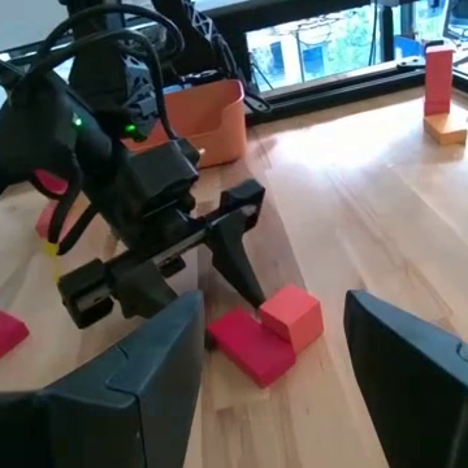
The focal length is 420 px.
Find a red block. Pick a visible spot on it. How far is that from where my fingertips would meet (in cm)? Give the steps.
Where the fingertips would meet: pixel (282, 307), depth ≈ 10.9 cm
Red block: pixel (251, 345), depth ≈ 28.1 cm
Ahead = object depth − fingertip depth = 28.1 − 10.9 = 17.2 cm
Right of the fingertips ≈ -0.4 cm
Down from the fingertips ≈ 5.4 cm
Total distance = √(ahead² + right² + down²) = √(17.2² + (-0.4)² + 5.4²) = 18.0 cm
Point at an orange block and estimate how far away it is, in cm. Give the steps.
Location: (291, 311)
Edges: (273, 297), (318, 336)
Size in pixels = √((318 − 273)² + (336 − 297)²) = 60 px
Physical size ≈ 4.0 cm
Depth = focal length × physical size ÷ size in pixels = 420 × 4.0 ÷ 60 = 28.0 cm
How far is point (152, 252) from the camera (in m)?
0.322
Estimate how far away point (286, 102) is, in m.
0.698
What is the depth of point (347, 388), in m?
0.256
